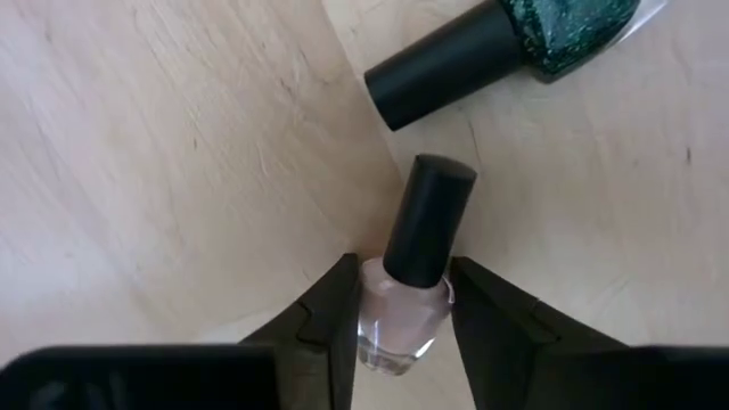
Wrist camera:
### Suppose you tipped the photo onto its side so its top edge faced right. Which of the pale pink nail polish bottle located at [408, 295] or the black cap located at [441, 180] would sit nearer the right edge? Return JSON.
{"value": "the black cap"}

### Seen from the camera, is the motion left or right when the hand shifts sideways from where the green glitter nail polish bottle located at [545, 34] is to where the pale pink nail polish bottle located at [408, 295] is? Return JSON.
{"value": "left"}

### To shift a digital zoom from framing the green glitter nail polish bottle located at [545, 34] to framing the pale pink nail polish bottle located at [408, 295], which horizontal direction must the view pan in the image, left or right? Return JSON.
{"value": "left"}

